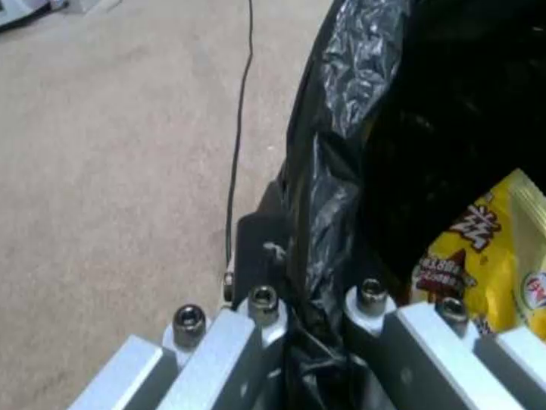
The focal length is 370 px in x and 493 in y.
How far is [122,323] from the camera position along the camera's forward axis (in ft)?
1.497

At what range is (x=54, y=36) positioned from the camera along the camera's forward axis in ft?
3.310

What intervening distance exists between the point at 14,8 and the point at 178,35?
527mm

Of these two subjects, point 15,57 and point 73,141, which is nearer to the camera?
point 73,141

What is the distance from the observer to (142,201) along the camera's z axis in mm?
590

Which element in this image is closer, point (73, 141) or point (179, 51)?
point (73, 141)

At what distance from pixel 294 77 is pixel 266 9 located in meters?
0.324

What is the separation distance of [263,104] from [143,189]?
0.915ft

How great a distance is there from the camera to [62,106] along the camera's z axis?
78.5cm

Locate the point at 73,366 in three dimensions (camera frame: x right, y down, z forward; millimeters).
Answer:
(-238, 145, 423)

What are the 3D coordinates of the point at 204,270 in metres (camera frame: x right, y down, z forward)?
(-0.095, 0.068, 0.503)

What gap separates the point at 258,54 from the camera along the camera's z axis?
886 millimetres

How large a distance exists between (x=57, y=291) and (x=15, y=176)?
0.271 m

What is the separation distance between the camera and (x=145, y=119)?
2.418 feet

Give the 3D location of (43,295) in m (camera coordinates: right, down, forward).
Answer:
(-0.317, 0.094, 0.485)

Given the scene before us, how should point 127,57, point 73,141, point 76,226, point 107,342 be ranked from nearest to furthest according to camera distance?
point 107,342, point 76,226, point 73,141, point 127,57

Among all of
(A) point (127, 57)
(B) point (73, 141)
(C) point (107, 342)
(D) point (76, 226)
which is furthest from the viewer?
(A) point (127, 57)

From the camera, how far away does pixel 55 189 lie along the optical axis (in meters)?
0.617

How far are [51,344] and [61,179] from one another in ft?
0.901

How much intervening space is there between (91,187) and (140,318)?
25.3 cm

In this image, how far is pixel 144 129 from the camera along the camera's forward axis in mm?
715

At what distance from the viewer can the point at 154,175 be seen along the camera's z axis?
629 mm

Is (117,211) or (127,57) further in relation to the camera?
(127,57)
